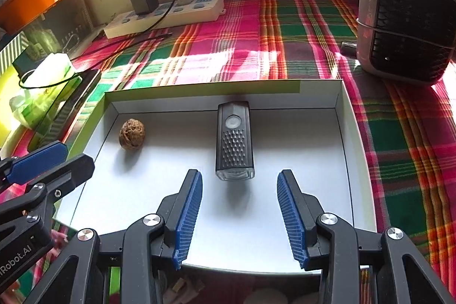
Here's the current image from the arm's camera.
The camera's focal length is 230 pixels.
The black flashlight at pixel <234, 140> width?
Edge to edge, the black flashlight at pixel <234, 140> spans 2.6 cm.
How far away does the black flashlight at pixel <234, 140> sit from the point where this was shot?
Relative to the camera, the black flashlight at pixel <234, 140> sits at a depth of 16.8 cm.
